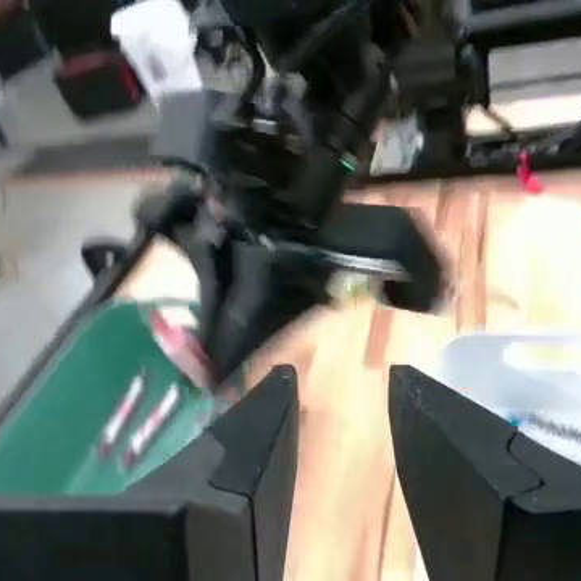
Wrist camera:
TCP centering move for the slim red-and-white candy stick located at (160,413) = left: 127 mm, then down: 190 mm
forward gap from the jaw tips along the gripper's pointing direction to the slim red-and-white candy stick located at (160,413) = 285 mm
